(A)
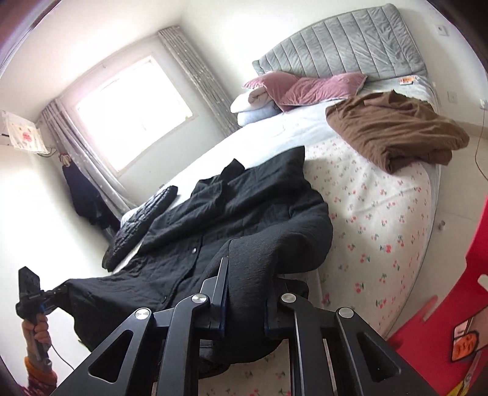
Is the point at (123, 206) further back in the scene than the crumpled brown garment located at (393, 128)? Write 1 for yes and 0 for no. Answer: 1
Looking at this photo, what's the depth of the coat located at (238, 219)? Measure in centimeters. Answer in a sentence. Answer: The estimated depth of the coat located at (238, 219) from the camera is 44.7 cm.
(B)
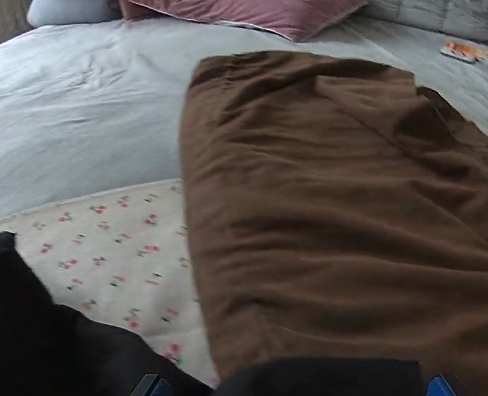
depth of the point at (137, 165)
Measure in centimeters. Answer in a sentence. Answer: The camera sees the point at (137, 165) at a depth of 44.8 cm.
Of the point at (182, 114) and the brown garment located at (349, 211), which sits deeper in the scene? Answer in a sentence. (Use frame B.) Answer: Seen from the camera, of the point at (182, 114) and the brown garment located at (349, 211) the further one is the point at (182, 114).
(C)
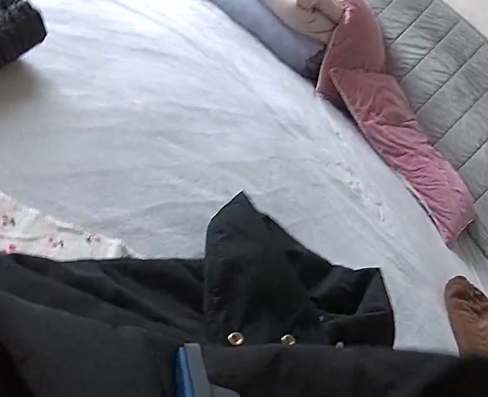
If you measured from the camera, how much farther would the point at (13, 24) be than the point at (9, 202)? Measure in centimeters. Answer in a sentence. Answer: Subtracting the depth of the point at (9, 202) from that of the point at (13, 24) gives 8.2 cm.
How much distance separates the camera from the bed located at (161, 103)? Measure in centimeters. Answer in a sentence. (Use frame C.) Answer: From where the picture was taken, the bed located at (161, 103) is about 54.4 cm away.
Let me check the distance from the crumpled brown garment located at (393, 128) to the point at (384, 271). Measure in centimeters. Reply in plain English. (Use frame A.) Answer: Straight-line distance, the crumpled brown garment located at (393, 128) to the point at (384, 271): 39.8 cm.
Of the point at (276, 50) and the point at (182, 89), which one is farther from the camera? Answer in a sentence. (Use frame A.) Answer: Of the point at (182, 89) and the point at (276, 50), the one sitting further away is the point at (182, 89).
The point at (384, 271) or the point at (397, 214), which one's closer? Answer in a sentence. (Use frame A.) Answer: Of the point at (397, 214) and the point at (384, 271), the camera is closer to the point at (384, 271).
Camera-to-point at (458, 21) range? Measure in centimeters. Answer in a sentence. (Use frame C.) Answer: The point at (458, 21) lies at roughly 150.7 cm from the camera.
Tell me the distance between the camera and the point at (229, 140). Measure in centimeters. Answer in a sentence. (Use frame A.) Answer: Looking through the camera, the point at (229, 140) is about 158.5 cm away.
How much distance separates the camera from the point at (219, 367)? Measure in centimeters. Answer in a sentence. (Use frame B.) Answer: The distance between the lens and the point at (219, 367) is 23.0 cm.
